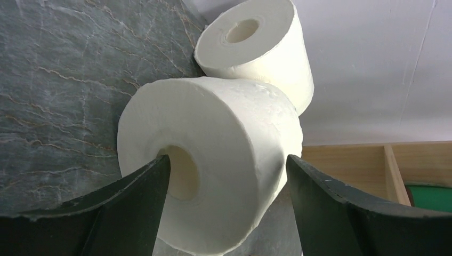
- the paper towel roll at (250, 45) approach depth from the fingertips: 11.1 centimetres
- the paper towel roll at (250, 45) horizontal offset from tool tip: Right: 2.1 centimetres
